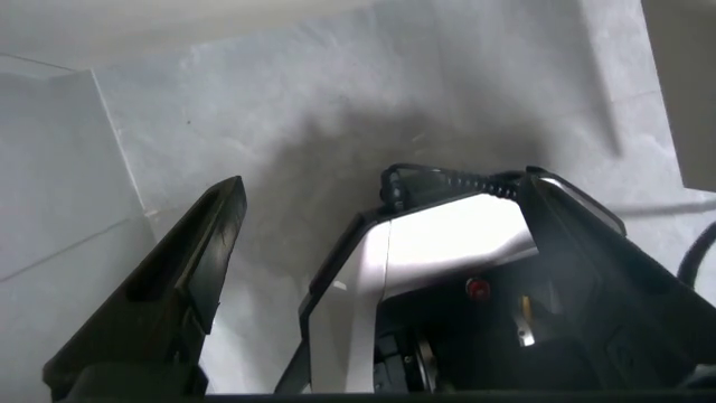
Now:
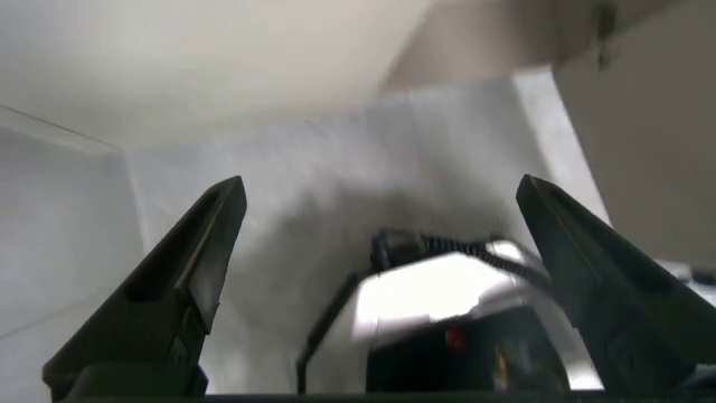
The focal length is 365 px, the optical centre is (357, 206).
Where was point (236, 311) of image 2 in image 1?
[239, 249]
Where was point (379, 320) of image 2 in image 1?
[389, 269]
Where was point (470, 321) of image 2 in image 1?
[496, 267]
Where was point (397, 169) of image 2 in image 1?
[415, 83]
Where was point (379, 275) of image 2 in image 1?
[391, 220]
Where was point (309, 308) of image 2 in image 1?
[317, 244]
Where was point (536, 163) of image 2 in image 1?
[584, 72]
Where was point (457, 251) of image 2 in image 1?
[484, 191]
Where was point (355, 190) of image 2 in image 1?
[364, 111]
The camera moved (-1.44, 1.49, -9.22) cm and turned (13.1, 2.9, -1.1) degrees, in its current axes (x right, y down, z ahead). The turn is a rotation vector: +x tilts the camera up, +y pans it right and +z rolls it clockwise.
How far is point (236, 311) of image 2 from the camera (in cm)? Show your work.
Same point in image 1: (239, 249)
Lens distortion: small
Corrected for the turn = (239, 249) rotated by (-13.1, -2.9, 1.1) degrees = (209, 337)
Shift in x = 209 - 236 = -27 px
Pixels from centre = 209 - 357 = -148 px
Depth = (focal length * move right - pixels from centre * move ahead) / shift = (365 * (-1.44) - (-148) * (-9.22)) / (-27) = (-525.6 - 1364.56) / (-27) = -1890.16 / (-27) = 70.0 cm
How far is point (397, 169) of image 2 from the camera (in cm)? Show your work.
Same point in image 1: (415, 83)
Lens distortion: small
Corrected for the turn = (415, 83) rotated by (-13.1, -2.9, 1.1) degrees = (395, 172)
Shift in y = 172 - 169 = 3 px, too small to triangulate
Depth by eye: about 74.5 cm
